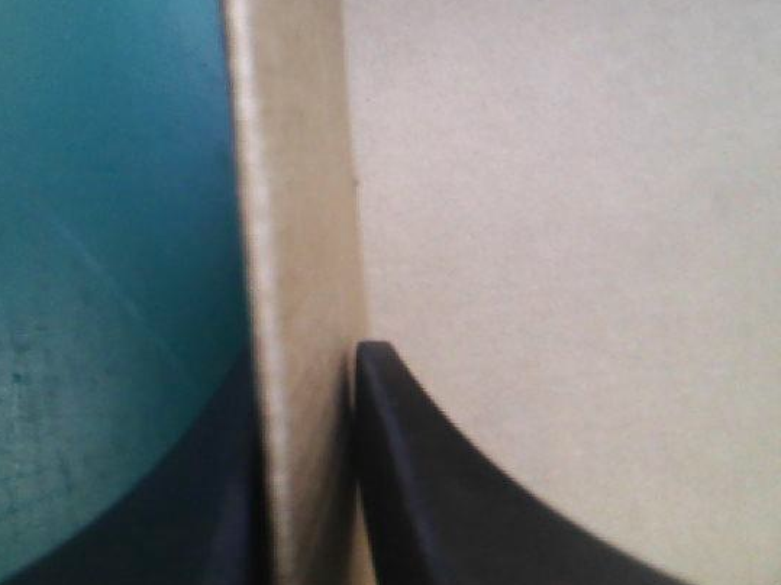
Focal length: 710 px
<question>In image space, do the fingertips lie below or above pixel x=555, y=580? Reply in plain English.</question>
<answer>The fingertips appear above pixel x=555, y=580 in the picture.</answer>
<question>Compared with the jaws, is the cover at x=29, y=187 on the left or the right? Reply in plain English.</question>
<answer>For alignment with the cover at x=29, y=187, the direction of travel is left.</answer>
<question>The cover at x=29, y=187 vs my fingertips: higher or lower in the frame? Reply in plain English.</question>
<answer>The cover at x=29, y=187 is higher in the frame.</answer>
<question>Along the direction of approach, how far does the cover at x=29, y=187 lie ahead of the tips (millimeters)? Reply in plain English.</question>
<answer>The along-axis distance from the fingertips to the cover at x=29, y=187 works out to 83 mm.</answer>
